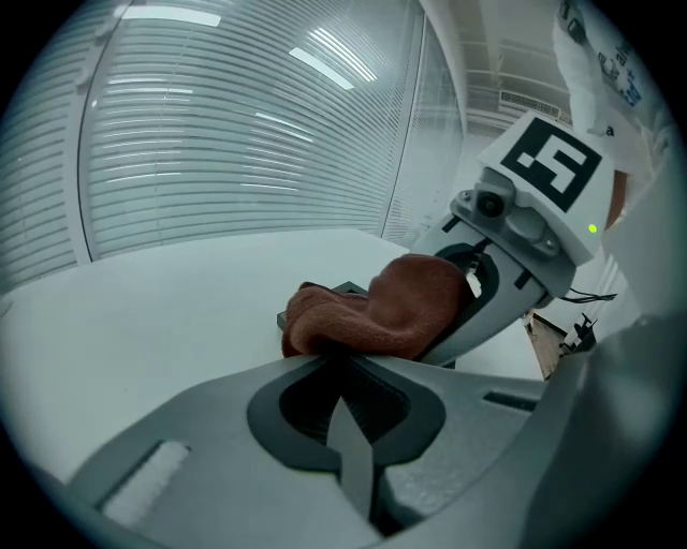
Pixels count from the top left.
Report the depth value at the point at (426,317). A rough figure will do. 0.10 meters.
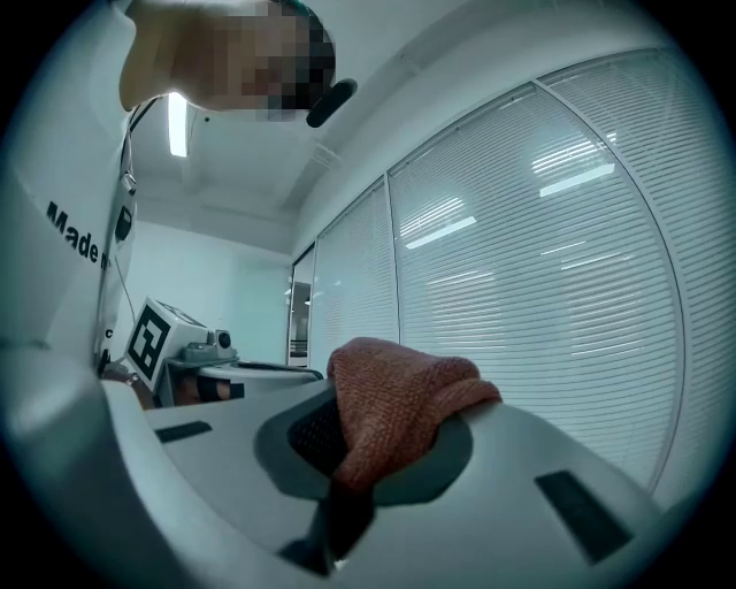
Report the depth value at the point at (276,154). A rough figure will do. 1.48 meters.
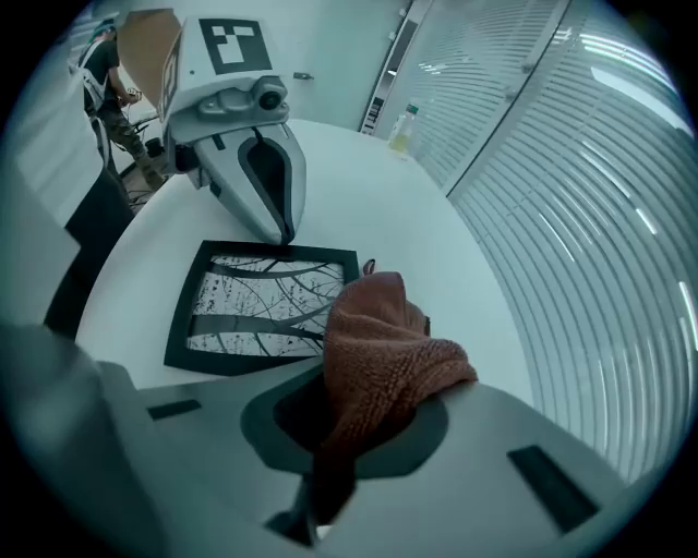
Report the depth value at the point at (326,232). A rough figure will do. 0.19 meters.
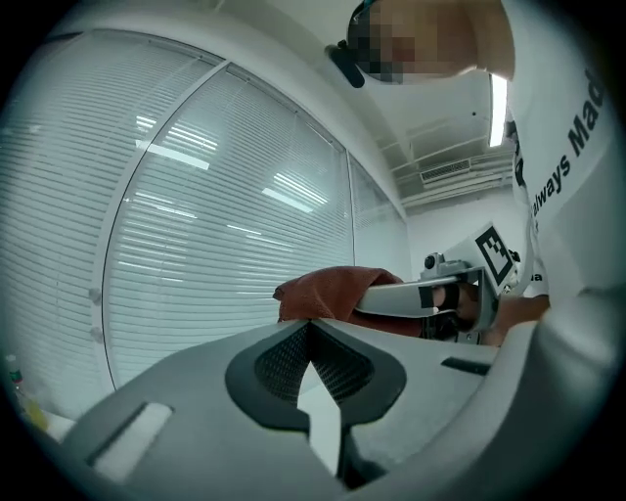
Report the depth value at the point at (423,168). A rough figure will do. 1.68 meters.
